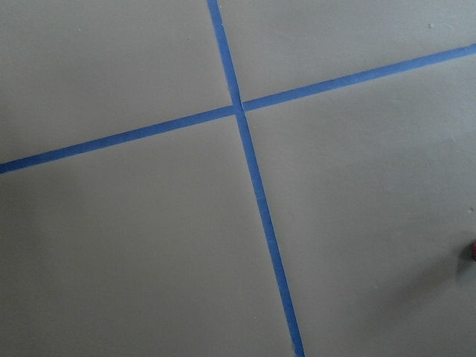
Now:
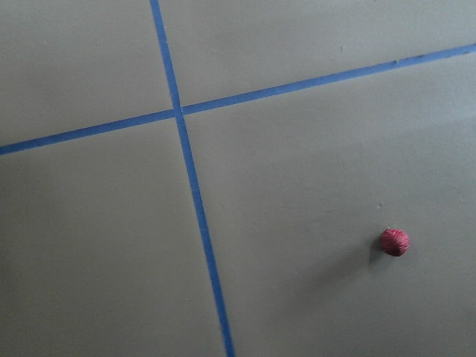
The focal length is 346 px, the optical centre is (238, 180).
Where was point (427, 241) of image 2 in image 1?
out of view
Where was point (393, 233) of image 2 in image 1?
out of view
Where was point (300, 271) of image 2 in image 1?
[380, 285]
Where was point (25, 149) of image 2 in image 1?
[66, 156]
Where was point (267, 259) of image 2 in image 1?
[343, 273]
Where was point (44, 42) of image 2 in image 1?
[79, 29]
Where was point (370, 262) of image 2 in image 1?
[458, 272]
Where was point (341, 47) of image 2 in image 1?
[429, 25]
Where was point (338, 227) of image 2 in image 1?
[423, 235]
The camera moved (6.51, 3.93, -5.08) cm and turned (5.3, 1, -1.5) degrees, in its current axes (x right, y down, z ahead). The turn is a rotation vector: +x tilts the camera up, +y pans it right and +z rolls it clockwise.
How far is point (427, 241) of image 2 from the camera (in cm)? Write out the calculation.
Same point in image 1: out of view, so can't triangulate
Depth ≈ 40.3 cm
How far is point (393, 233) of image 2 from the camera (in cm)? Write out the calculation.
Same point in image 1: out of view, so can't triangulate
Depth ≈ 38.0 cm
